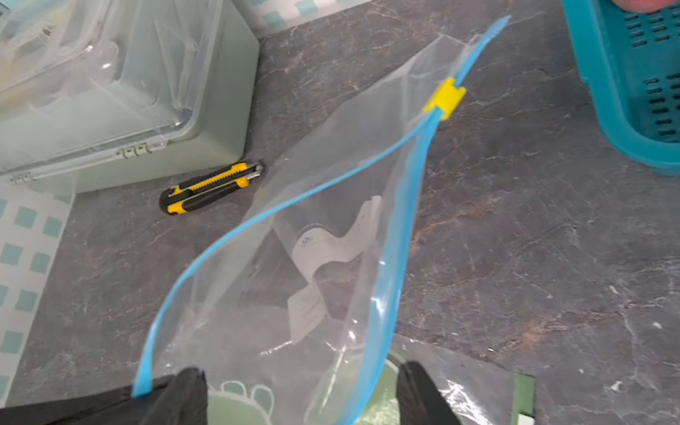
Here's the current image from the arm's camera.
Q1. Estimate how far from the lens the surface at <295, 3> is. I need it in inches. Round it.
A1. 23 inches

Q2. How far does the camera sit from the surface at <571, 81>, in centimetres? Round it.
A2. 39 centimetres

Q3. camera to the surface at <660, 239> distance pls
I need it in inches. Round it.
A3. 13 inches

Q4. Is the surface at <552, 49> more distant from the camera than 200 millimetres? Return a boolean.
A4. true

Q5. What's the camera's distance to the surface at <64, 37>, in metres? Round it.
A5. 0.41 metres

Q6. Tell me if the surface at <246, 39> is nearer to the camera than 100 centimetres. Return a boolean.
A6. true

